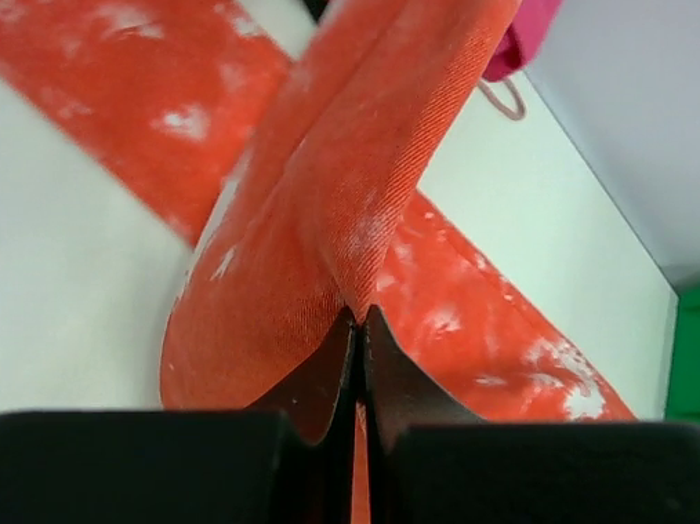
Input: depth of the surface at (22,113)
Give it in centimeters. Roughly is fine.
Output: Looking through the camera, the surface at (22,113) is about 26 cm away.
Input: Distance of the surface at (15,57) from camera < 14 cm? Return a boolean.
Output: False
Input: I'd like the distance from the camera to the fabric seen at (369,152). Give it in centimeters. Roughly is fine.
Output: Along the camera's viewing axis, the fabric seen at (369,152) is 16 cm out.
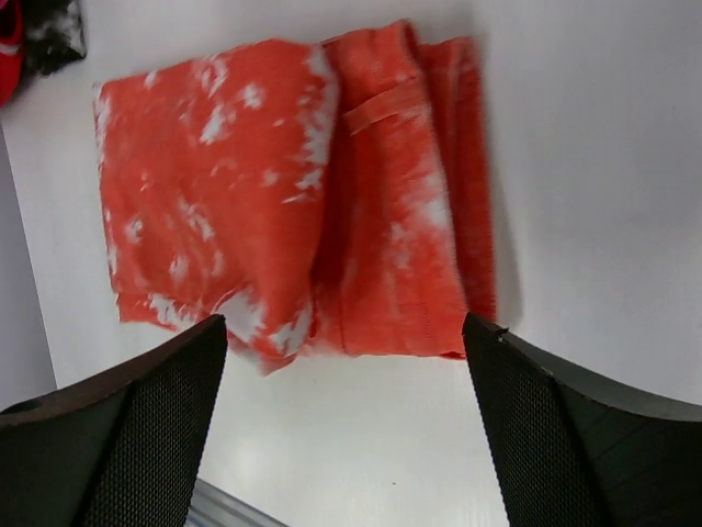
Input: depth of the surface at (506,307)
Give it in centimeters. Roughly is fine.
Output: Looking through the camera, the surface at (506,307) is about 24 cm away.
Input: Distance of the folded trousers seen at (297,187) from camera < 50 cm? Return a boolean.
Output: True
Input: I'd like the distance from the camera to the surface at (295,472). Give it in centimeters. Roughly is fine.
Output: Along the camera's viewing axis, the surface at (295,472) is 39 cm out.
